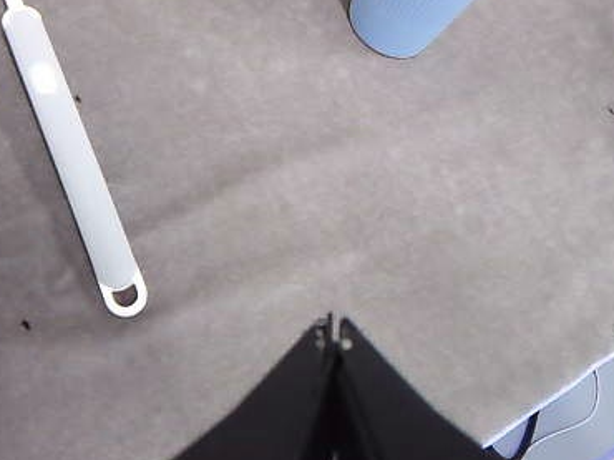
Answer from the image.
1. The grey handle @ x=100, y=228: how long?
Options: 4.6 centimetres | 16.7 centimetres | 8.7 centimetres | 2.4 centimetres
16.7 centimetres
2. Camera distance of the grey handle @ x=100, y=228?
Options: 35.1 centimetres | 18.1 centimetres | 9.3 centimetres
35.1 centimetres
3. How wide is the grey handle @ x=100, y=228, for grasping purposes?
1.9 centimetres
